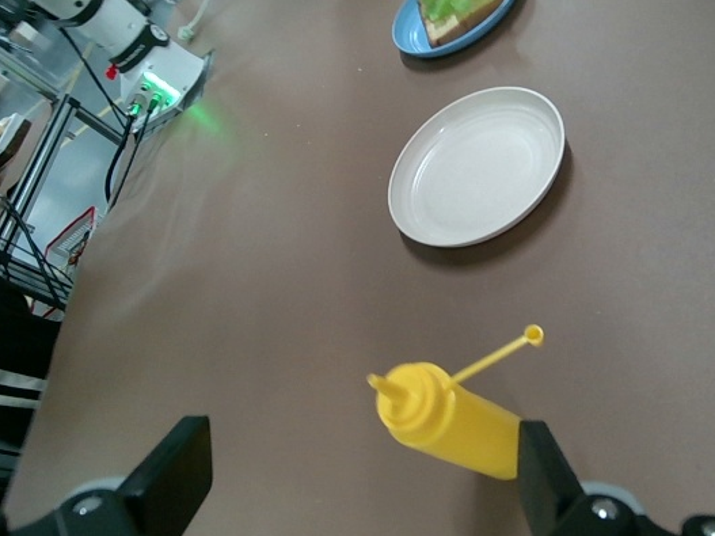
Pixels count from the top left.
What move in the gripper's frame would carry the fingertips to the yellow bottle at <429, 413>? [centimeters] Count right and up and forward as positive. [+2.6, -4.6, +11.1]
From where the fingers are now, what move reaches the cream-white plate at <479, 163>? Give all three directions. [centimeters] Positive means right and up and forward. [+9.6, +9.4, +40.9]
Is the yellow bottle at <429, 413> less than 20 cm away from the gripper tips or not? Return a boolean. True
